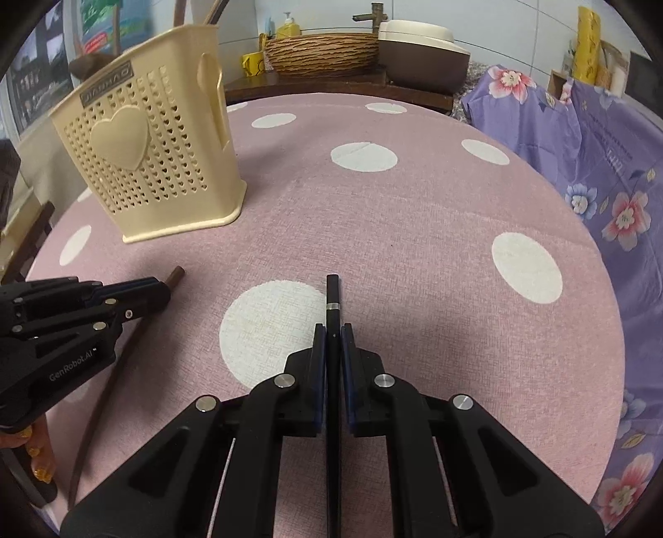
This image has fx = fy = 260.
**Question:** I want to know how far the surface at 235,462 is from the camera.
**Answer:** Approximately 41 millimeters.

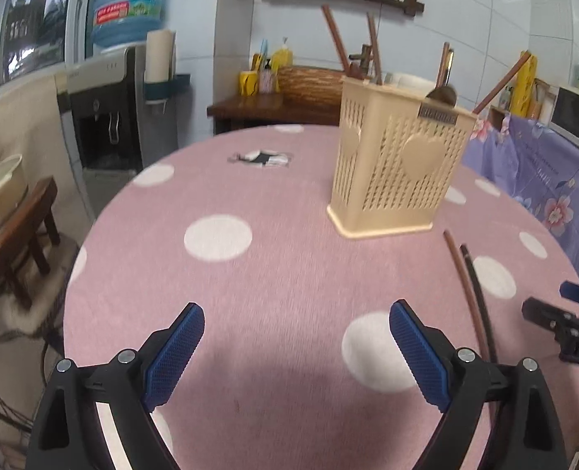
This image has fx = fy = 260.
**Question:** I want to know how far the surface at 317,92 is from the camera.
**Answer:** Approximately 720 millimeters.

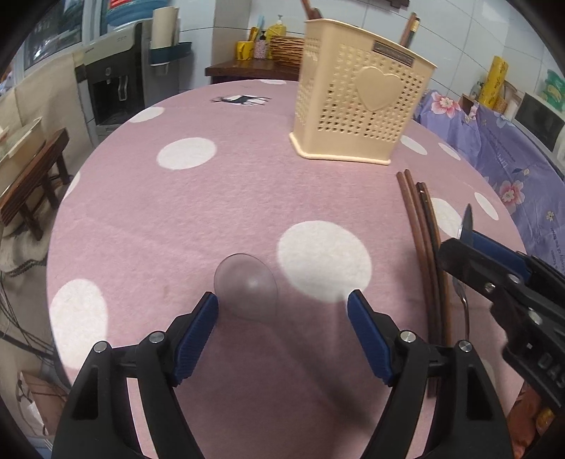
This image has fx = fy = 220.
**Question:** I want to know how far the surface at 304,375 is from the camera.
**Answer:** Approximately 102 millimeters.

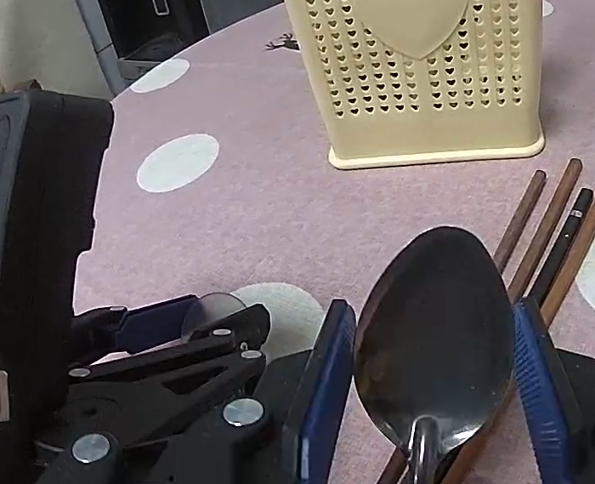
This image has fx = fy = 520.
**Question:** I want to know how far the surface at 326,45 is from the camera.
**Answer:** Approximately 263 millimeters.

